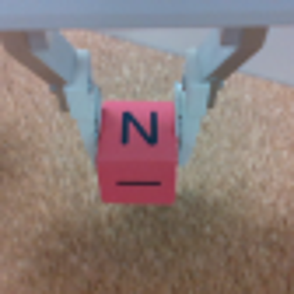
Ignore everything else; how wide is the pink block?
A: 9 cm
B: 4 cm
C: 6 cm
D: 15 cm
Answer: B
how long is the thing, the pink block
A: 5 cm
B: 2 cm
C: 3 cm
Answer: A
distance camera the pink block
A: 17 cm
B: 9 cm
Answer: A
